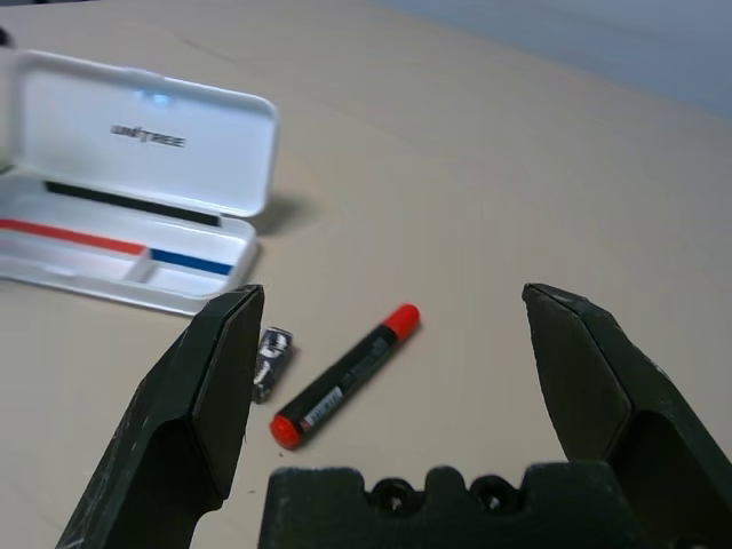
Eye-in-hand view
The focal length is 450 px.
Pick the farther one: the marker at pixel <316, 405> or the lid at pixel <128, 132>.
The lid.
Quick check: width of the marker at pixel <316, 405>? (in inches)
Around 0.7 in.
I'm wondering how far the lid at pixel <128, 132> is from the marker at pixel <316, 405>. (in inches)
Around 9.8 in.
